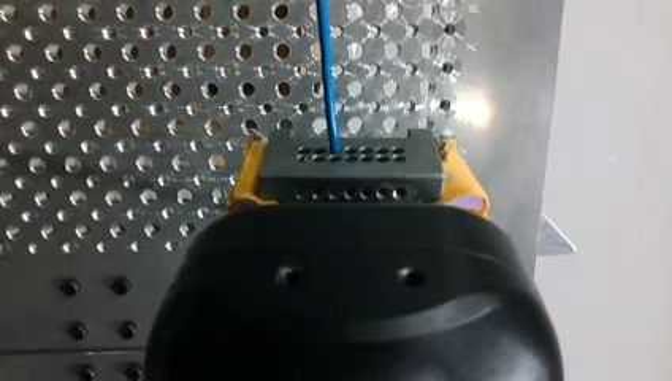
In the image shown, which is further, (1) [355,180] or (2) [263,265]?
(1) [355,180]

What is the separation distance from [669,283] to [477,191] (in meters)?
0.296

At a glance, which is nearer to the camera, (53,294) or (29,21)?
(29,21)

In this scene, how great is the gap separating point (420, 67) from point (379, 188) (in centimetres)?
17.0

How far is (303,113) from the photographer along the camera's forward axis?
26.6cm

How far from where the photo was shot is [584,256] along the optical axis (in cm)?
31.6

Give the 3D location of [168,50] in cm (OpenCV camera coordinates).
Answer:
(-8.9, -7.8, 25.5)

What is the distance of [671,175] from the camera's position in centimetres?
30.1

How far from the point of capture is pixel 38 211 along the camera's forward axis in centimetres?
27.5

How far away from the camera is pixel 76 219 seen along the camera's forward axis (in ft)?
0.909

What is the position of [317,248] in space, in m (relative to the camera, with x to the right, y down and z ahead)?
(-0.003, 0.008, 0.075)

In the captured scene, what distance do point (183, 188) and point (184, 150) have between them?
22mm

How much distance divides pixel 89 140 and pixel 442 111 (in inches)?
7.84

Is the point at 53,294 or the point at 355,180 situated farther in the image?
the point at 53,294

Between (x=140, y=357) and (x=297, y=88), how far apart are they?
0.644 ft

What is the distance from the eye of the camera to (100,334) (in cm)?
29.7

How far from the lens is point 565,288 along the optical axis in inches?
12.70

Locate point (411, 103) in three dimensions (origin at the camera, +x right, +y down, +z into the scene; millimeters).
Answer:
(43, -52, 269)

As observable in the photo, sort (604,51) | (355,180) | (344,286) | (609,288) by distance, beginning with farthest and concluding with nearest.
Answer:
(609,288)
(604,51)
(355,180)
(344,286)

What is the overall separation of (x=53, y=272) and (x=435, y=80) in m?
0.251

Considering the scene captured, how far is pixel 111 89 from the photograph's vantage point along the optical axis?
0.259m

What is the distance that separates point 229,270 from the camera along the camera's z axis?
7.2cm

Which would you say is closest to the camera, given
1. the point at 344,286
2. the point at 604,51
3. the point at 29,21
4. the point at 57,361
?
the point at 344,286
